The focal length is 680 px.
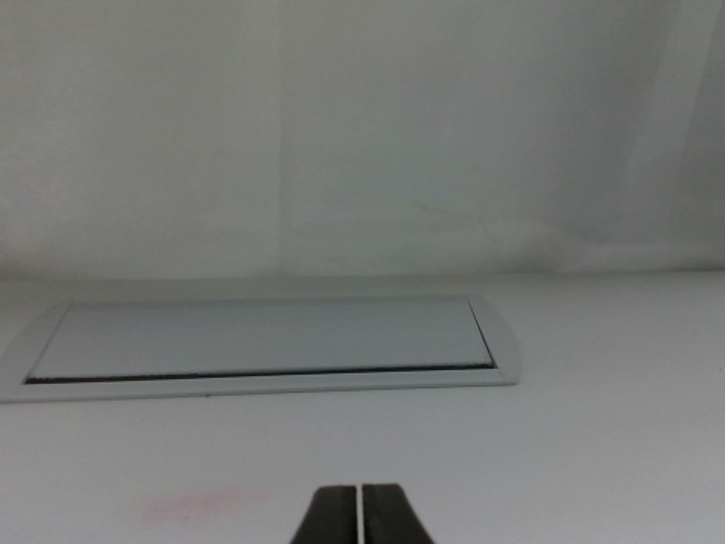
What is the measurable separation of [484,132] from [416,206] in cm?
8.1

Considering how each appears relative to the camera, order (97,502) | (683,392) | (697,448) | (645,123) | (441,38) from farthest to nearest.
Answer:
(645,123)
(441,38)
(683,392)
(697,448)
(97,502)

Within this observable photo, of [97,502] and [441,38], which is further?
[441,38]

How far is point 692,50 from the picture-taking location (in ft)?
1.689

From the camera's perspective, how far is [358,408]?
1.395 ft

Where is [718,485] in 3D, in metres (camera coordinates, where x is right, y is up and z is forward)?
(0.194, -0.117, 0.369)

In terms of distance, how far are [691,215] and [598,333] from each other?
16.2 cm

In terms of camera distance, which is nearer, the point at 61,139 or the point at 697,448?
the point at 697,448

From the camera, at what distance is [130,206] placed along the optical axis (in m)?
0.549

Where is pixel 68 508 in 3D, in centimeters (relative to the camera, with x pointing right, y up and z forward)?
(-14.8, -11.9, 35.1)

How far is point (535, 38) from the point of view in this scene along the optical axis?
50.5cm

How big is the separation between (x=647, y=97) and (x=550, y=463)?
30.8 cm

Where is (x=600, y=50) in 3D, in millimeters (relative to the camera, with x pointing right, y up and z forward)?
(179, 167, 512)

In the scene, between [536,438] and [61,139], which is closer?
[536,438]

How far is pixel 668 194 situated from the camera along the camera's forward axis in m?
0.574

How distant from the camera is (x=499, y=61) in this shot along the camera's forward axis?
51.1 centimetres

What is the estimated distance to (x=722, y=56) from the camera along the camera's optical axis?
1.700 ft

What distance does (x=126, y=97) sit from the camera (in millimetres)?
505

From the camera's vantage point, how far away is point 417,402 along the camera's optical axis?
0.431 meters

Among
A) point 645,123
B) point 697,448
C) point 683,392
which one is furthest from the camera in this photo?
point 645,123

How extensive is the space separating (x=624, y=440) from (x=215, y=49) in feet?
1.234

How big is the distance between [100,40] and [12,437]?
0.889 feet

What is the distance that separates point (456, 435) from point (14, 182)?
15.20 inches
